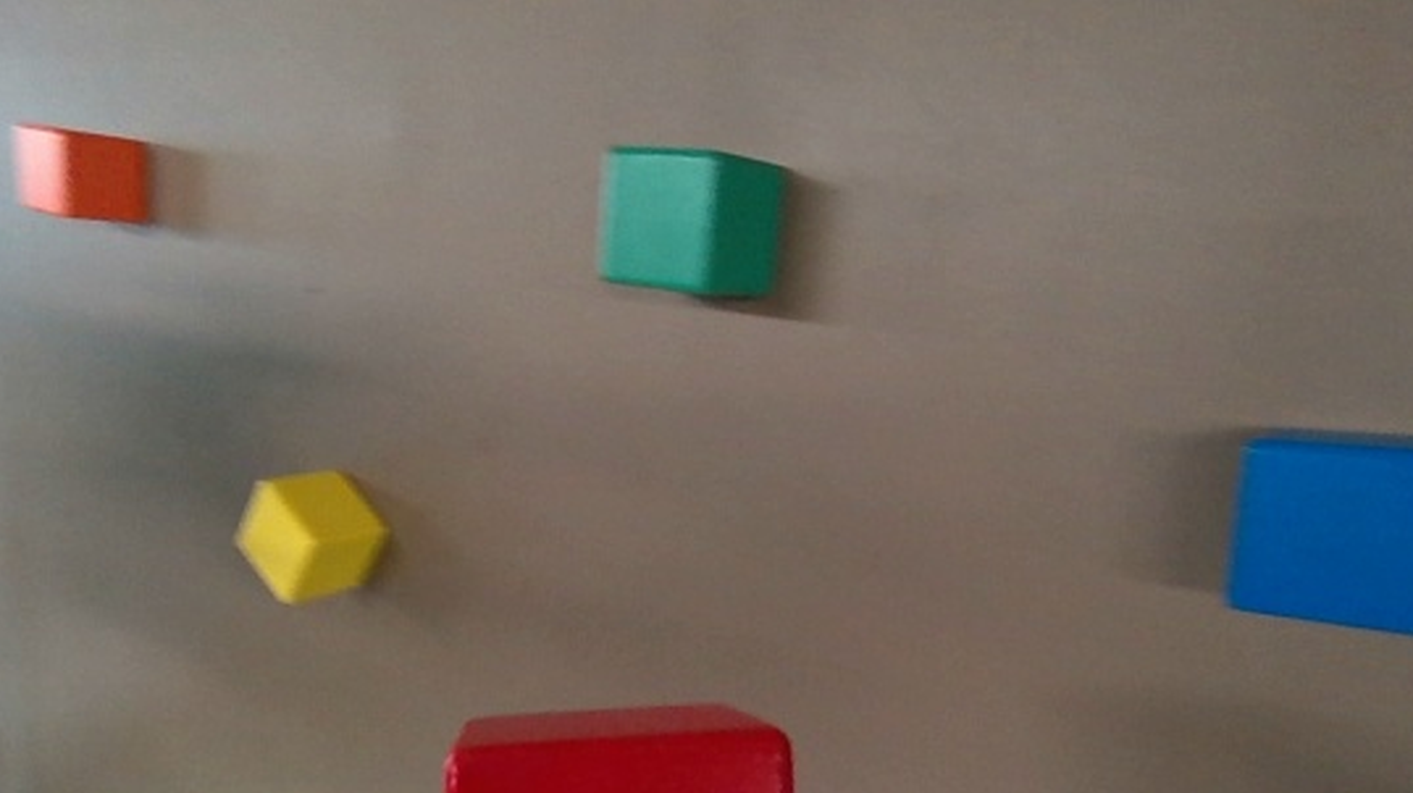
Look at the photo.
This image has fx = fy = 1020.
1. What gripper opening do I need for the orange cube?
2.0 in.
2. Give the depth of the orange cube relative to the camera.
23.7 in.
